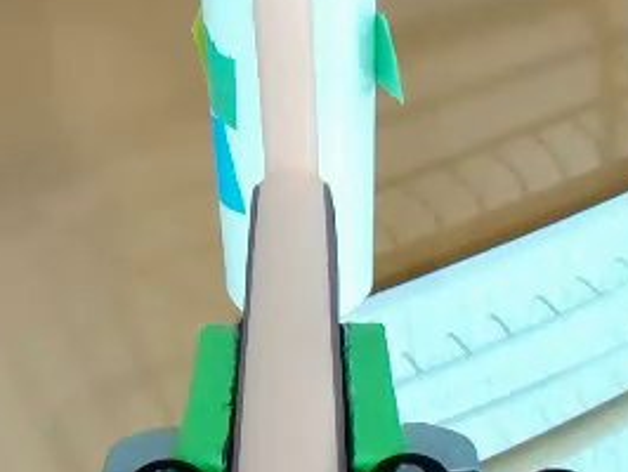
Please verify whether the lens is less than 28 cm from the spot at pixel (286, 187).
Yep.

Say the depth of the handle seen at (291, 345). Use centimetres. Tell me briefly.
12.8 cm from the camera.

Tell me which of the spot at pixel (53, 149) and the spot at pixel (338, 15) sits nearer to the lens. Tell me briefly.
Closer: the spot at pixel (338, 15)

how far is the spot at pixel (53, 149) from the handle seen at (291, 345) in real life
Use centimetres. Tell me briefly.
~23.2 cm

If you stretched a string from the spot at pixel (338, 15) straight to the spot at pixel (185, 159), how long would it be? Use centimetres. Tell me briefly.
About 19.4 cm, straight-line.

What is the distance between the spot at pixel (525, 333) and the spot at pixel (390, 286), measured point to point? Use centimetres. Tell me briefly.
9.0 cm

